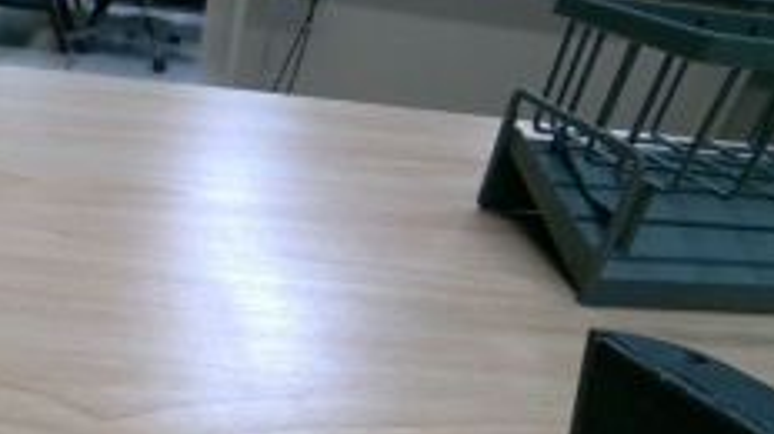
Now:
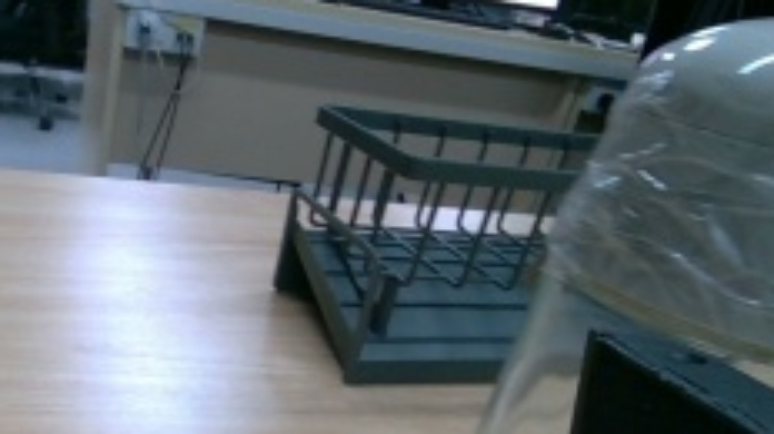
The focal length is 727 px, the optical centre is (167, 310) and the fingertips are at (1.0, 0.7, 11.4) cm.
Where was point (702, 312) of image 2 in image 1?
out of view
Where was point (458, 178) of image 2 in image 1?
[769, 61]
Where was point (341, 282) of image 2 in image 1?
[573, 194]
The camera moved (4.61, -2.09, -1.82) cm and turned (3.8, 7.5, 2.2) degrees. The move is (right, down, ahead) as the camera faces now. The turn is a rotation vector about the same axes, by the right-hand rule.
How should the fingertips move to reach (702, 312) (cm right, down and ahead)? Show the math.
In image 1: out of view, so can't triangulate
Depth by eye ≈ 13.6 cm
Right of the camera = (x - centre x) · depth / focal length = (702 - 167) · 13.6 / 727 = 10.0 cm
Down from the camera = (y - centre y) · depth / focal length = (312 - 310) · 13.6 / 727 = 0.0 cm
From the fingertips = (right, down, depth) - fingertips = (10.0, 0.0, 13.6) - (1.0, 0.7, 11.4) = (9.0, -0.7, 2.2) cm
Would the fingertips close on that exact spot? no
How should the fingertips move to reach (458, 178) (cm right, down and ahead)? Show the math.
In image 1: (769, 61)
Lens distortion: small
Without the rotation = (769, 61) rotated by (-3.8, -7.5, -2.2) degrees = (606, 115)
Parallax in x = 606 - 458 = 148 px
Pixels from centre = 606 - 167 = 439 px
Depth = (focal length · move right - pixels from centre · move ahead) / parallax = (727 · 4.61 - 439 · (-1.82)) / 148 = (3351.47 - (-798.98)) / 148 = 4150.45 / 148 = 28.0 cm
Right of the camera = (x - centre x) · depth / focal length = (458 - 167) · 28.0 / 727 = 11.2 cm
Down from the camera = (y - centre y) · depth / focal length = (178 - 310) · 28.0 / 727 = -5.1 cm
From the fingertips = (right, down, depth) - fingertips = (11.2, -5.1, 28.0) - (1.0, 0.7, 11.4) = (10.2, -5.8, 16.6) cm
Would the fingertips close on that exact spot? no
